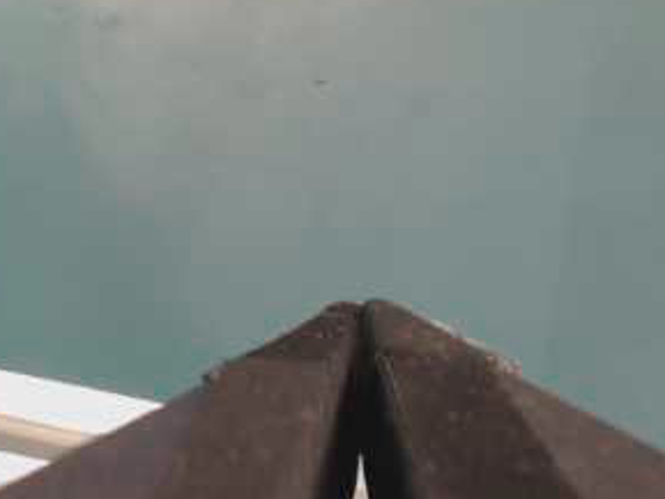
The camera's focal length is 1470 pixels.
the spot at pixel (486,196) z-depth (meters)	0.380
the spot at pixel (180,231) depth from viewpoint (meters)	0.365
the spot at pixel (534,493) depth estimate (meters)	0.086
